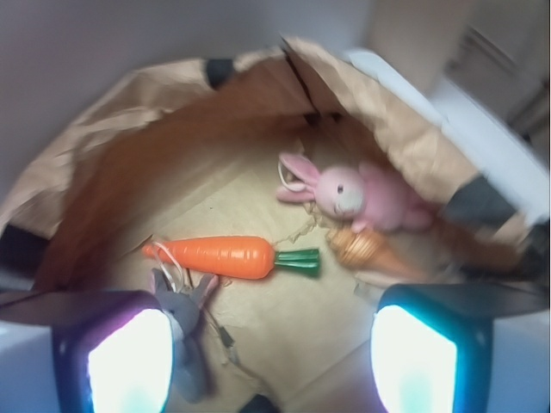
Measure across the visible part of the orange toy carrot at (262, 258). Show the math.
Physical span ≈ 10.7 cm
Endpoints: (170, 252), (318, 262)
Apparent span = √((318 − 170)² + (262 − 252)²) = 148 px
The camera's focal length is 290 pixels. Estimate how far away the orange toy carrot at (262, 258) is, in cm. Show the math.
Depth = focal length × physical span / apparent span = 290 × 10.7 / 148 = 21.0 cm
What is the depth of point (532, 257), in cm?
9.2
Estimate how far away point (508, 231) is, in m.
0.097
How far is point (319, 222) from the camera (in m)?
0.211
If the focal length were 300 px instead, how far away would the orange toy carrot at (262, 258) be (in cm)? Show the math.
Depth = focal length × physical span / apparent span = 300 × 10.7 / 148 = 21.7 cm
